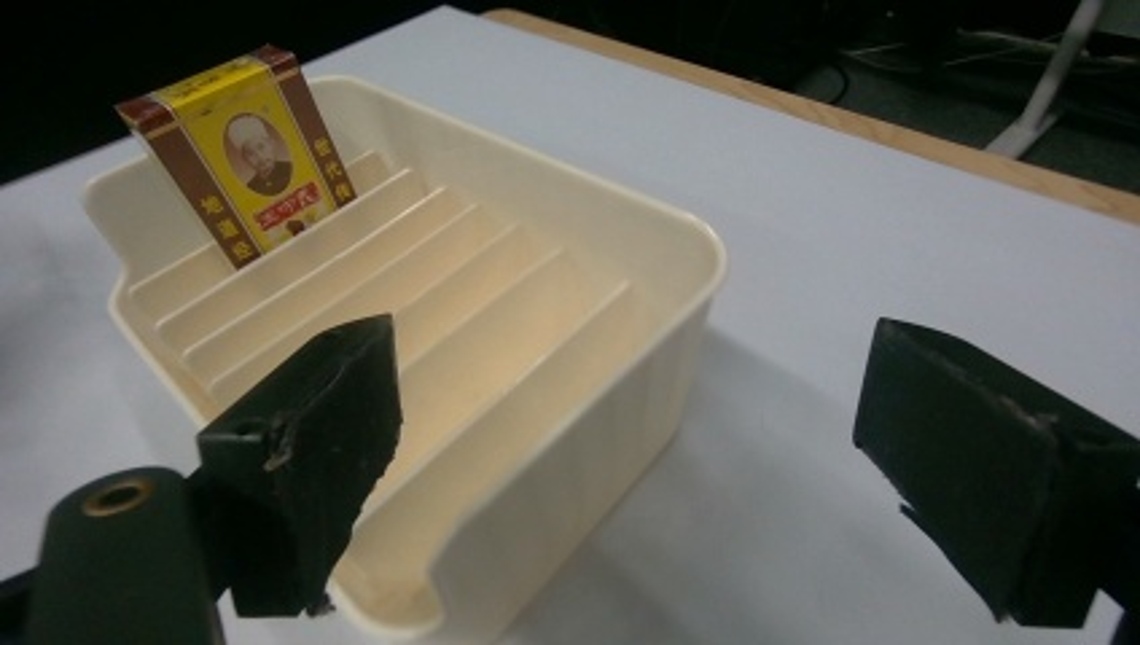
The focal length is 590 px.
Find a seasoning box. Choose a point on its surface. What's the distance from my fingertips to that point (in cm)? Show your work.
Where the fingertips would meet: pixel (615, 356), depth: about 11.2 cm
Seasoning box: pixel (232, 130), depth: about 20.9 cm
Ahead = object depth - fingertip depth = 20.9 - 11.2 = 9.7 cm
Right of the fingertips: about -13.0 cm
Down from the fingertips: about -7.6 cm
Straight-line distance = sqrt(ahead^2 + right^2 + down^2) = sqrt(9.7^2 + (-13.0)^2 + (-7.6)^2) = 17.9 cm
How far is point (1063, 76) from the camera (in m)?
1.300
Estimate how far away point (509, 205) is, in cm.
23.9
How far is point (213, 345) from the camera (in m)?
0.207
